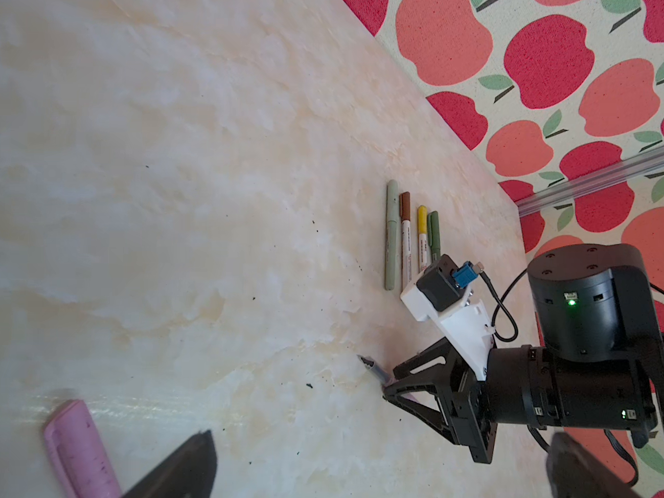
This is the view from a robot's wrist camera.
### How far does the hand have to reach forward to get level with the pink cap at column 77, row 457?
4.4 centimeters more.

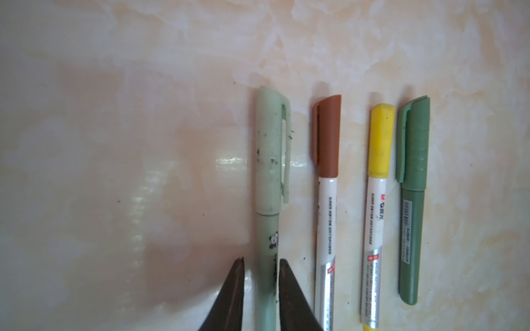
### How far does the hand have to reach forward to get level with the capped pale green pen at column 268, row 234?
0.8 centimeters more.

